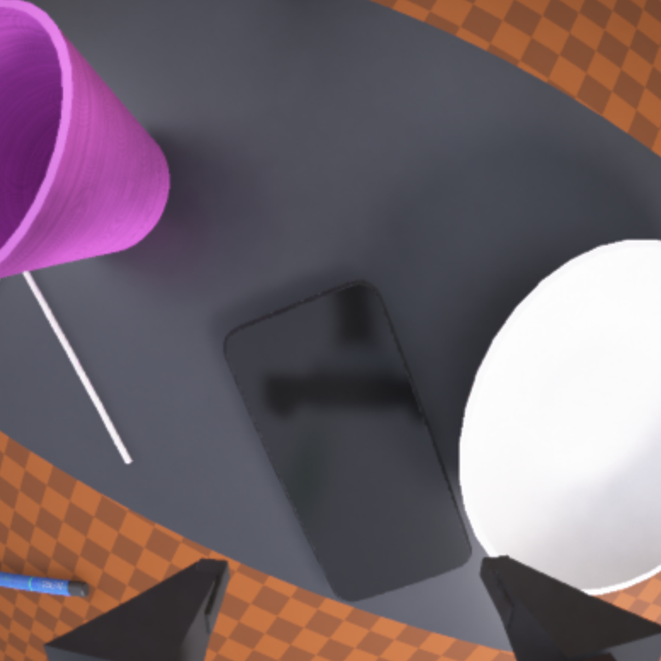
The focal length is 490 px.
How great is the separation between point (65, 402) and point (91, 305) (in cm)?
5.5

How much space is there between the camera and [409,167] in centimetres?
21.2

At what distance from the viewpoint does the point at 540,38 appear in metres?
0.201

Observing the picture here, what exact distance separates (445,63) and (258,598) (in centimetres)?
29.3

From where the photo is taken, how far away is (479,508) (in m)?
0.193

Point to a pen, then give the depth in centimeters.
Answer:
(29,583), 23.7 centimeters

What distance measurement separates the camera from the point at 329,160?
0.697 feet

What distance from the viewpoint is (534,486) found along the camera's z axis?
22.0 centimetres

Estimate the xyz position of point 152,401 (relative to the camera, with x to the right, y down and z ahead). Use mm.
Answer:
(-88, 35, 228)

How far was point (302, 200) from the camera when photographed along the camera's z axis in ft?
0.705

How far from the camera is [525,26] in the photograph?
0.201 m

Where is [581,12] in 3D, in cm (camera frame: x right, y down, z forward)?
(13.4, -16.9, 19.8)

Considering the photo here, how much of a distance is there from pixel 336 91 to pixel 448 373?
0.142m

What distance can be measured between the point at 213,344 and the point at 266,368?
29 millimetres

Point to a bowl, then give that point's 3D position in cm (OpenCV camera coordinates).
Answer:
(612, 416), at (14.4, 4.3, 21.8)

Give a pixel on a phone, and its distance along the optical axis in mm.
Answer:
[350, 440], 219 mm

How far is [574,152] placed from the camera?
0.207 meters
